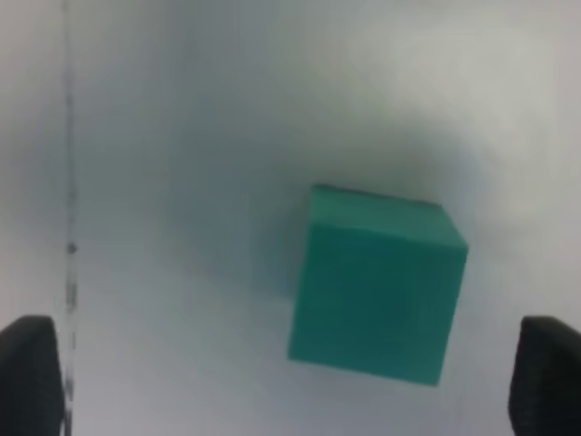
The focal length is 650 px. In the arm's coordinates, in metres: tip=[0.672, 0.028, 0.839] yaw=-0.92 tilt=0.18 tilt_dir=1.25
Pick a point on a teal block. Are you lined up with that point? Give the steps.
Teal block: pixel (383, 267)
Spot straight below the gripper: (304, 242)
Error right in the image: about 0.021 m
Error up in the image: about -0.006 m
Image right, in the arm's axes = (cos(yaw), sin(yaw)) = (cos(-0.92), sin(-0.92)) = (0.606, -0.796)
Image up, in the arm's axes = (-sin(yaw), cos(yaw)) = (0.796, 0.606)
Move = error right * image right + error up * image up = 0.021 * (0.606, -0.796) + (-0.006) * (0.796, 0.606) = (0.008, -0.020) m
New position = tip + move = (0.672, 0.028) + (0.008, -0.020) = (0.680, 0.008) m
Length of the move = sqrt(0.008^2 + (-0.020)^2) = 0.022 m
Lined up (within 0.02 m)? 0.022 >= 0.02, so no
